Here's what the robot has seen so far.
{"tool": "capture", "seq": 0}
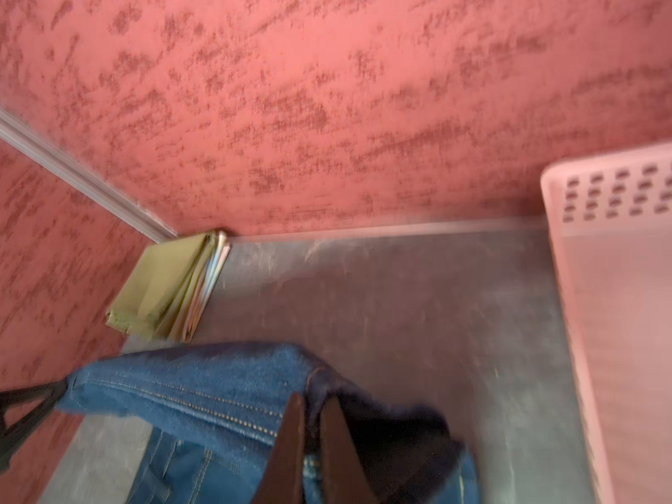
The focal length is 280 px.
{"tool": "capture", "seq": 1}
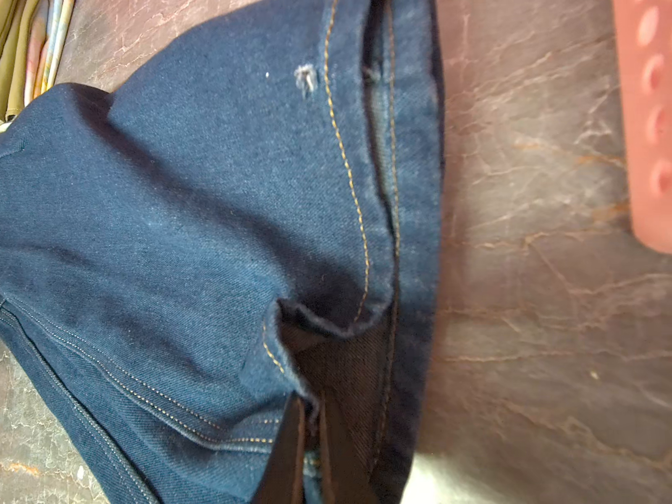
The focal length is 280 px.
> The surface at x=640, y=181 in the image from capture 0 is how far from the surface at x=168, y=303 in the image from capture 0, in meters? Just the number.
0.617
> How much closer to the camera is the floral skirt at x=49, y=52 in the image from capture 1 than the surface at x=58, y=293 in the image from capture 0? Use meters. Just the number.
0.205
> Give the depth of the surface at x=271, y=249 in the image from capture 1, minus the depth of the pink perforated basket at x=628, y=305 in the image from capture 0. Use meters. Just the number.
-0.150
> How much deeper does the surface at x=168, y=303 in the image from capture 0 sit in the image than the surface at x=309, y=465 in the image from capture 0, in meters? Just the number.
0.414
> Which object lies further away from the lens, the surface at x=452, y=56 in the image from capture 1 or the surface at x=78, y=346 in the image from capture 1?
surface at x=78, y=346 in the image from capture 1
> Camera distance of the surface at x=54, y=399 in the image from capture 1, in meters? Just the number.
0.206
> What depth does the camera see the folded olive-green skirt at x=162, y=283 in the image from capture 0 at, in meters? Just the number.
0.513
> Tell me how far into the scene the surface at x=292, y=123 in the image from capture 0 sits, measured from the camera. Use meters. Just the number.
0.320
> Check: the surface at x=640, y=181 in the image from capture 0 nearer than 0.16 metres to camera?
no
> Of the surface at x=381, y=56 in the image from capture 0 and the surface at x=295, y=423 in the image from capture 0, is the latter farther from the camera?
no
